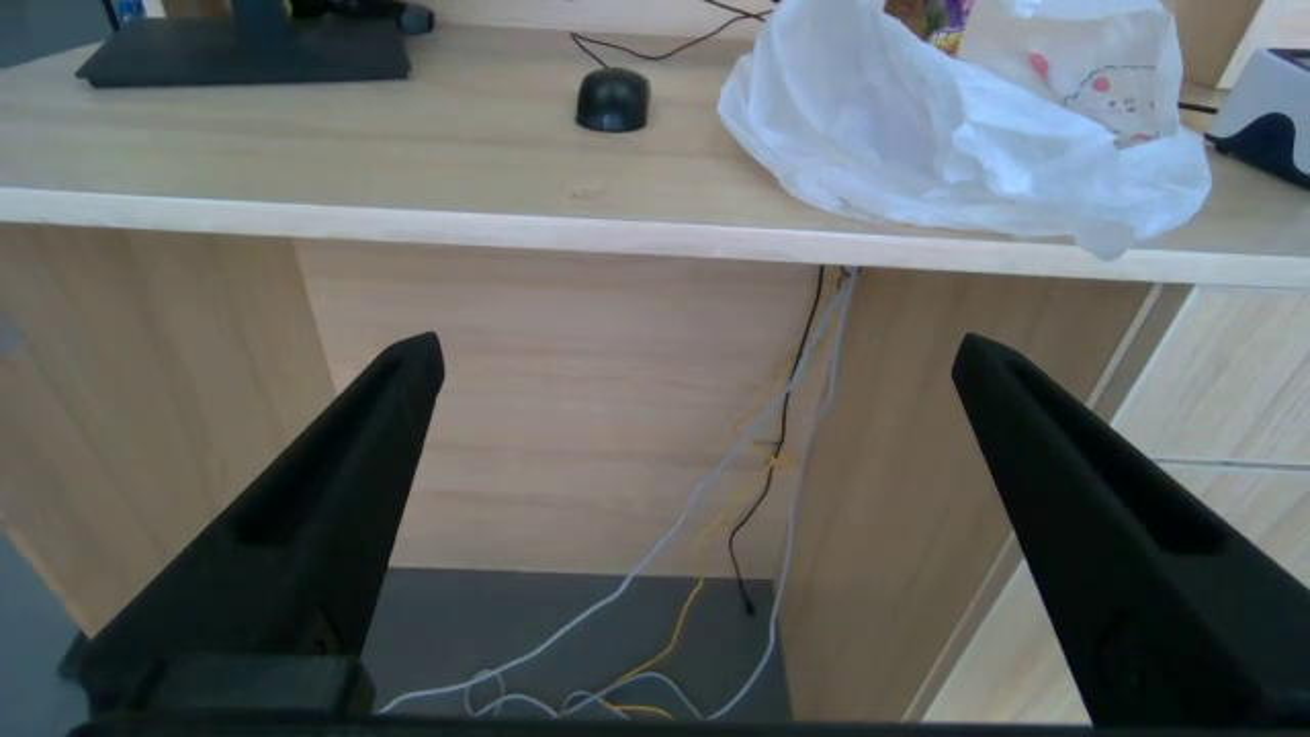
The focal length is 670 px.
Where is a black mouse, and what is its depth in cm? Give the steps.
Position in the image: (617, 89)
Endpoints: (580, 97), (647, 103)
Size in pixels = √((647 - 580)² + (103 - 97)²) = 67 px
Physical size ≈ 4.9 cm
Depth = focal length × physical size / size in pixels = 670 × 4.9 / 67 = 49.0 cm
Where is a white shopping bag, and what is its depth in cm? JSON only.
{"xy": [1016, 140], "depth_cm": 28.8}
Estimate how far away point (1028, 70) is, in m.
0.53
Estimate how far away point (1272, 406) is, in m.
0.44
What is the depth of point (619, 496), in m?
1.18
